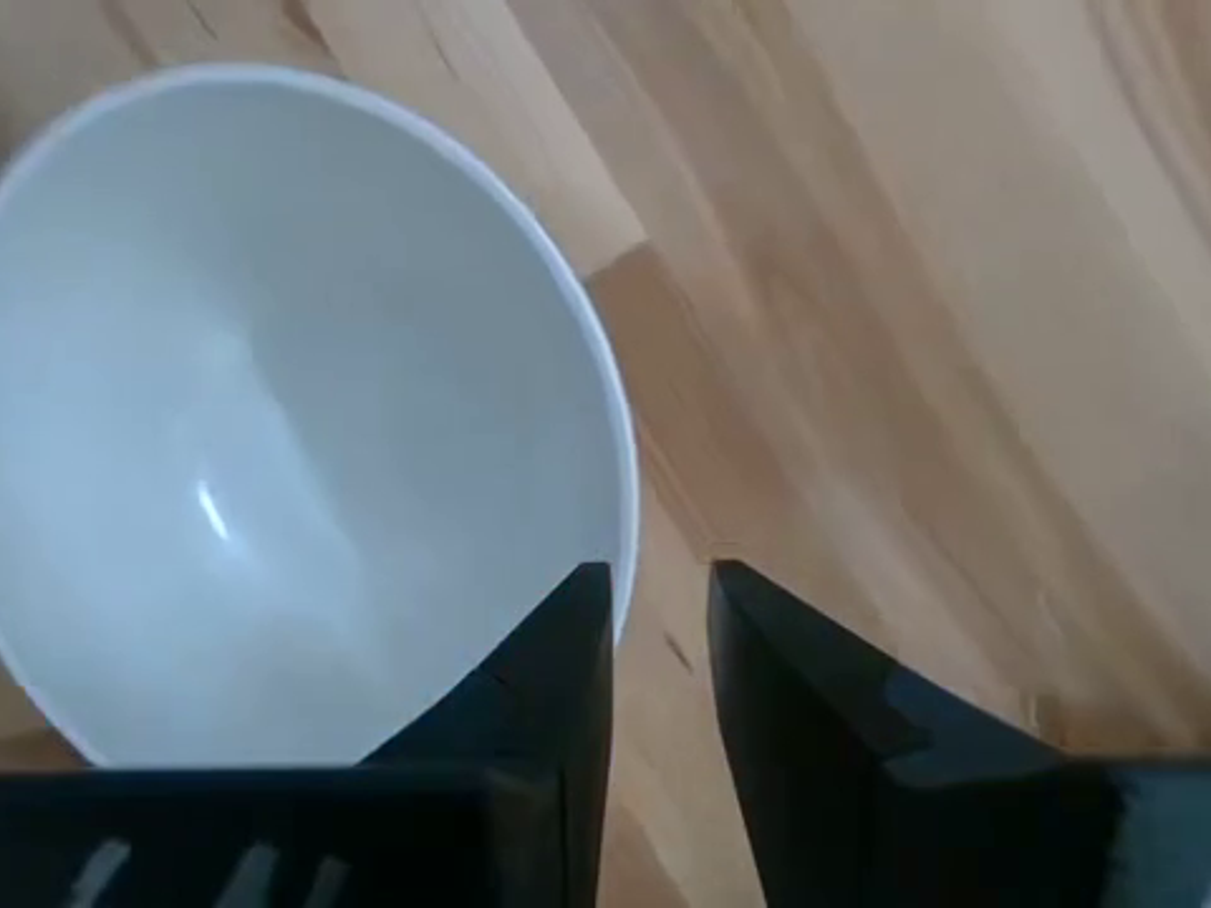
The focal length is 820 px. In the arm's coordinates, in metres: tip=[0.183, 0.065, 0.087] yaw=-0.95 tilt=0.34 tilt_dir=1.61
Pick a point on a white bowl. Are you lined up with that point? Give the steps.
White bowl: pixel (251, 480)
Going straight down, the gripper lands at: (751, 458)
Error right in the image ≈ -0.125 m
Error up in the image ≈ -0.006 m
Image right, in the arm's axes = (cos(yaw), sin(yaw)) = (cos(-0.95), sin(-0.95)) = (0.582, -0.813)
Image up, in the arm's axes = (-sin(yaw), cos(yaw)) = (0.813, 0.582)
Move = error right × image right + error up × image up = -0.125 × (0.582, -0.813) + (-0.006) × (0.813, 0.582) = (-0.078, 0.098) m
Target = tip + move = (0.183, 0.065) + (-0.078, 0.098) = (0.105, 0.163) m
Distance to move = √((-0.078)² + 0.098²) = 0.125 m
Lined up (within 0.02 m)? 0.125 ≥ 0.02, so no
